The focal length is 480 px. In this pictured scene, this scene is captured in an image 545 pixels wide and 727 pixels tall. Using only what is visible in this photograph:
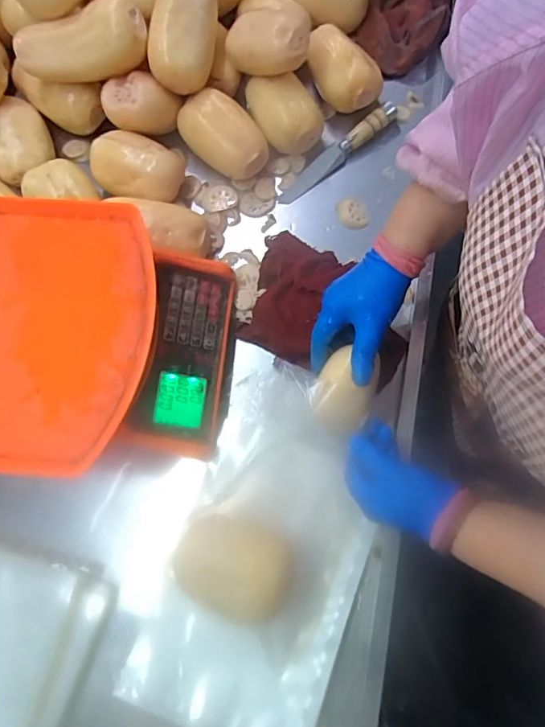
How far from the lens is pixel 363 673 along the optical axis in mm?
495

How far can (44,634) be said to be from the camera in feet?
1.764

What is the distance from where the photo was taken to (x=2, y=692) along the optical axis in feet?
1.712

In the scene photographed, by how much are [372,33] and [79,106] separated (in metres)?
0.415

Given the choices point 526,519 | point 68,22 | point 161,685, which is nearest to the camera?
point 526,519

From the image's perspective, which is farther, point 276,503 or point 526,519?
point 276,503

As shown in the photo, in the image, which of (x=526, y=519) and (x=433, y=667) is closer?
(x=526, y=519)

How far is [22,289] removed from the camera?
528mm

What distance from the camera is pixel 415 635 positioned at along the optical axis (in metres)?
0.709

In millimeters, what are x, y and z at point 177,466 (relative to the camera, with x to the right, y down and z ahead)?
(-107, 119, 586)

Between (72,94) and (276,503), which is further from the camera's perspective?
(72,94)

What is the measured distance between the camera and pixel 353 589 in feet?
1.695

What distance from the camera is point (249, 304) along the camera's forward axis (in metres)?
0.610

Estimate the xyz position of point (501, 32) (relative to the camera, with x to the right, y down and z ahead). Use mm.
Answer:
(115, -165, 223)

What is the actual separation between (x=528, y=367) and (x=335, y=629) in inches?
14.95

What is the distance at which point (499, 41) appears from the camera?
0.738 feet

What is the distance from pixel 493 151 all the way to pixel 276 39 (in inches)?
15.27

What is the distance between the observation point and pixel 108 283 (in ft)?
1.704

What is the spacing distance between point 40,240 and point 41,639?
41.8cm

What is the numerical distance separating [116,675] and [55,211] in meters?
0.488

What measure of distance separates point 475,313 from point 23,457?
0.424 m

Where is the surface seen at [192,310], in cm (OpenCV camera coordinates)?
(-9.0, -6.5, 57.7)

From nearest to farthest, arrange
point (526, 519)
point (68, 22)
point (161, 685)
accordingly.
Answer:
point (526, 519) < point (161, 685) < point (68, 22)
